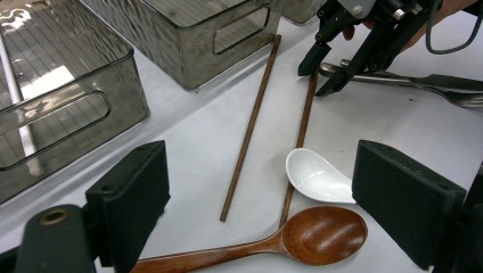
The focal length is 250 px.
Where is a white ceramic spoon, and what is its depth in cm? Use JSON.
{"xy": [316, 179], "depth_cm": 21.0}
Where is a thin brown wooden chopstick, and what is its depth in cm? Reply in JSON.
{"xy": [311, 91], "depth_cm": 28.2}
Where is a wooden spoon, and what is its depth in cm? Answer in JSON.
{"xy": [322, 236], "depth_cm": 18.6}
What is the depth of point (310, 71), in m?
0.284
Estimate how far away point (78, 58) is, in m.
0.276
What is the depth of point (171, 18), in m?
0.332
